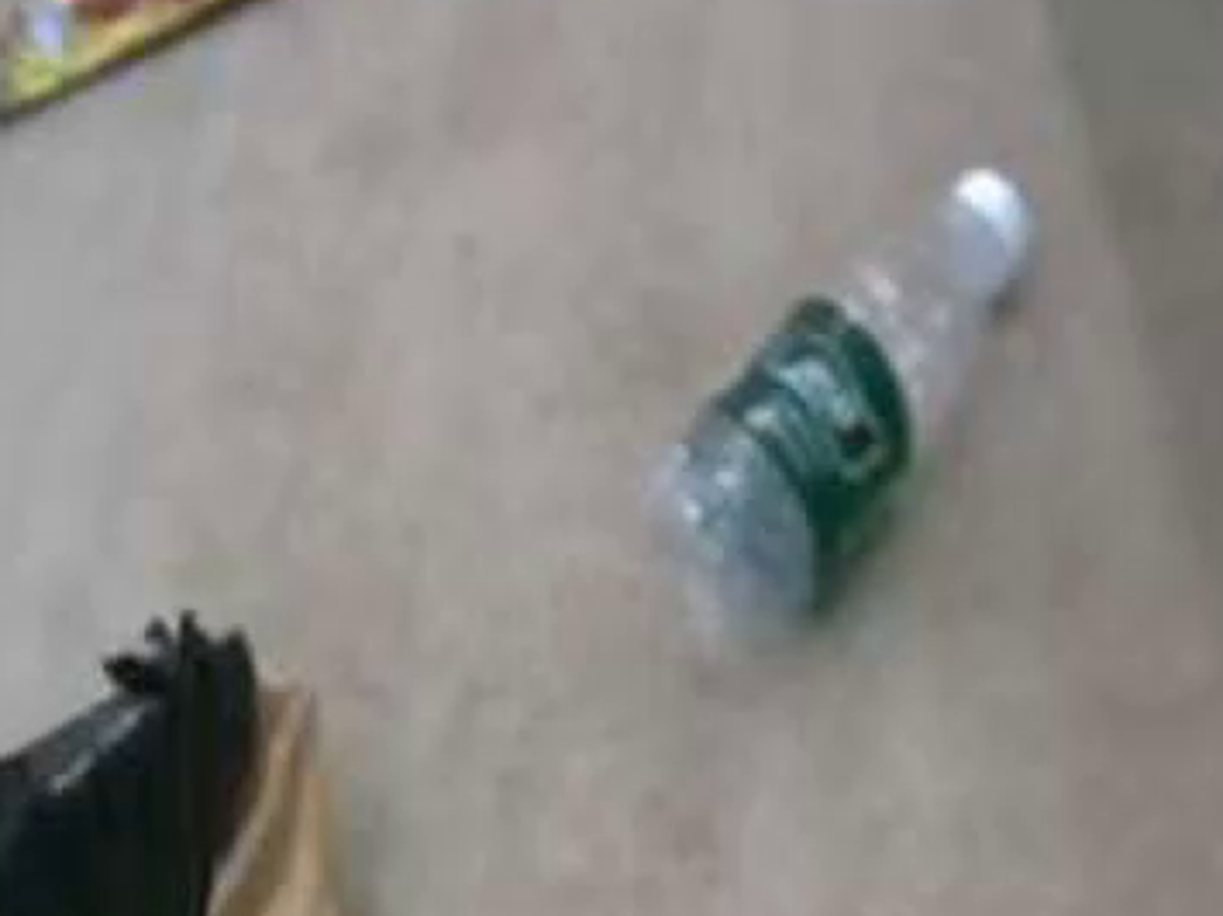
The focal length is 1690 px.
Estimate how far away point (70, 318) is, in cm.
78.8
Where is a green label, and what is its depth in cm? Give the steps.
Location: (825, 404)
Opposite edges: (779, 470), (903, 408)
Span in pixels = √((903 − 779)² + (470 − 408)²) = 139 px
Real span ≈ 4.8 cm
Distance = focal length × real span / span in pixels = 1690 × 4.8 / 139 = 58.4 cm
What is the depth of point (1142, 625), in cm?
54.8
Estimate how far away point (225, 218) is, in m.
0.803
